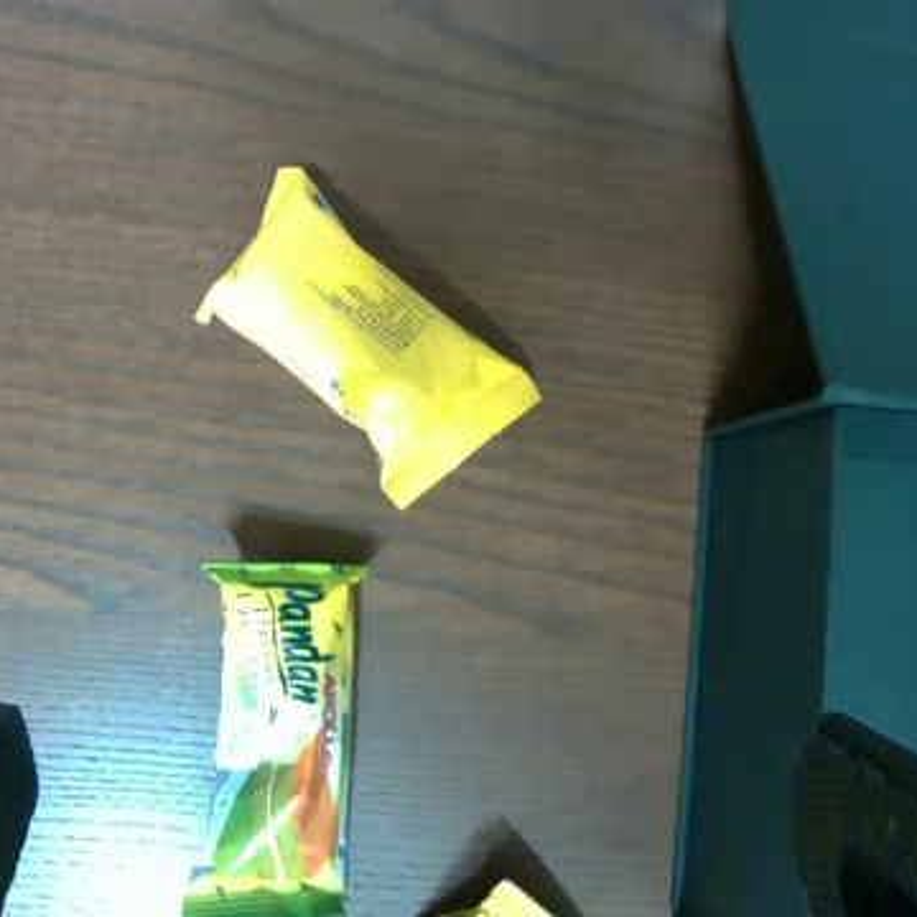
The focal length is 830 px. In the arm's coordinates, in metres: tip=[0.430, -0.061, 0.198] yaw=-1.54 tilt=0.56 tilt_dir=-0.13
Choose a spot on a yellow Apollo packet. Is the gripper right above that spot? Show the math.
Yellow Apollo packet: at (413, 380)
Going straight down, the gripper lands at: (346, 613)
Error right in the picture ≈ 0.021 m
Error up in the picture ≈ 0.077 m
Picture right, in the arm's axes = (cos(yaw), sin(yaw)) = (cos(-1.54), sin(-1.54)) = (0.031, -1.000)
Picture up, in the arm's axes = (-sin(yaw), cos(yaw)) = (1.000, 0.031)
Move = error right × picture right + error up × picture up = 0.021 × (0.031, -1.000) + 0.077 × (1.000, 0.031) = (0.078, -0.019) m
Target = tip + move = (0.430, -0.061) + (0.078, -0.019) = (0.508, -0.080) m
Distance to move = √(0.078² + (-0.019)²) = 0.080 m
Lined up (within 0.02 m)? 0.080 ≥ 0.02, so no
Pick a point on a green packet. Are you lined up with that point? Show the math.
Green packet: at (273, 867)
Going straight down, the gripper lands at: (346, 613)
Error right in the picture ≈ -0.022 m
Error up in the picture ≈ -0.082 m
Picture right, in the arm's axes = (cos(yaw), sin(yaw)) = (cos(-1.54), sin(-1.54)) = (0.031, -1.000)
Picture up, in the arm's axes = (-sin(yaw), cos(yaw)) = (1.000, 0.031)
Move = error right × picture right + error up × picture up = -0.022 × (0.031, -1.000) + (-0.082) × (1.000, 0.031) = (-0.083, 0.019) m
Target = tip + move = (0.430, -0.061) + (-0.083, 0.019) = (0.347, -0.042) m
Distance to move = √((-0.083)² + 0.019²) = 0.085 m
Lined up (within 0.02 m)? 0.085 ≥ 0.02, so no
